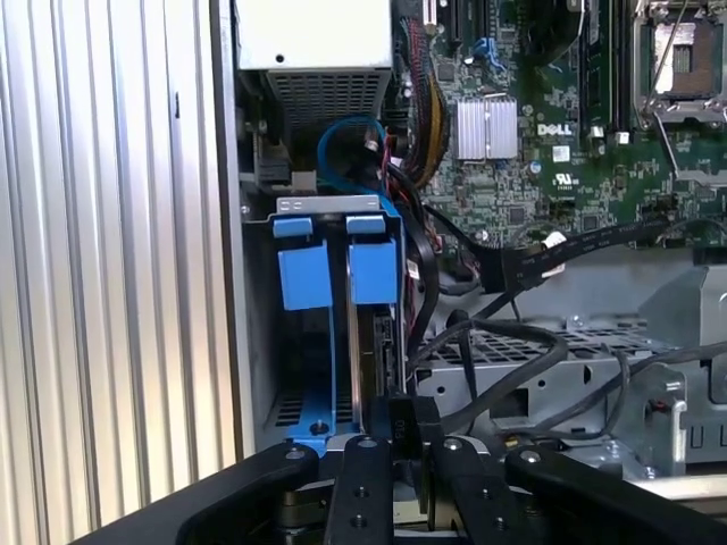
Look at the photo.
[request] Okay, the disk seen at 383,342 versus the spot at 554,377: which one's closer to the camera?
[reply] Pretty sure it's the disk seen at 383,342.
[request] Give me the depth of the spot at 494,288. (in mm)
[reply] 325 millimeters.
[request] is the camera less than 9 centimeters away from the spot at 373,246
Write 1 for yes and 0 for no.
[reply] 0
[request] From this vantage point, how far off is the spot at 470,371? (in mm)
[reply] Around 258 millimeters.
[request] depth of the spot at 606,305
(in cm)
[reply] That's 36 centimeters.
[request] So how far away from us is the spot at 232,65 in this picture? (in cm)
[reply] Maybe 17 centimeters.
